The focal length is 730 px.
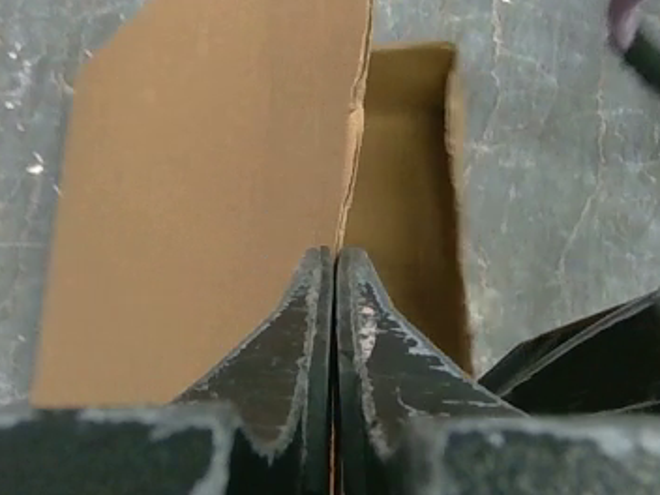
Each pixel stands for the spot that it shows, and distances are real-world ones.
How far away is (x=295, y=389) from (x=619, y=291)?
1.237 feet

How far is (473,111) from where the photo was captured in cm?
43.4

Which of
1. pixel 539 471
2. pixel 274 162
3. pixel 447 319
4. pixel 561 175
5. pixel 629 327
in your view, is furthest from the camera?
pixel 561 175

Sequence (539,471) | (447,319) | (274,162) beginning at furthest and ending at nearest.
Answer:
1. (447,319)
2. (274,162)
3. (539,471)

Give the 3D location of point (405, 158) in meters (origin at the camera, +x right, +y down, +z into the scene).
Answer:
(0.043, -0.051, 0.414)

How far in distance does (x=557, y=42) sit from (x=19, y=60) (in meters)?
0.326

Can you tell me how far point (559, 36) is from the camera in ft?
1.475

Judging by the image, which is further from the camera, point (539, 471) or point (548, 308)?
point (548, 308)

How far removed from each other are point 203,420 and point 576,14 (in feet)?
1.563

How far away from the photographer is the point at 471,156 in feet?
1.405

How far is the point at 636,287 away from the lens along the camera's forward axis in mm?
420

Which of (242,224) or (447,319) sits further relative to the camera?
(447,319)

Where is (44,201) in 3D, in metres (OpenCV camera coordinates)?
(-0.157, -0.026, 0.402)

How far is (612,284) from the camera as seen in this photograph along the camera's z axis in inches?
16.53

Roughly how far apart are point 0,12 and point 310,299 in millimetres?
391

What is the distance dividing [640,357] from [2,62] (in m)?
0.385

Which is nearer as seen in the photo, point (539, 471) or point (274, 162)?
point (539, 471)

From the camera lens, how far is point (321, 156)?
0.546 ft

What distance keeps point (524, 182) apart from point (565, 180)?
26 mm

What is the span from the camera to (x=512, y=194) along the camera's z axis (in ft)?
1.397

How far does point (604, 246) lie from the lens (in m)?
0.424

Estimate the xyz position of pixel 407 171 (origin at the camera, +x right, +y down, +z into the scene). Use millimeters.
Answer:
(44, -44, 415)

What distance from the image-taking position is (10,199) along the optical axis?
400 millimetres
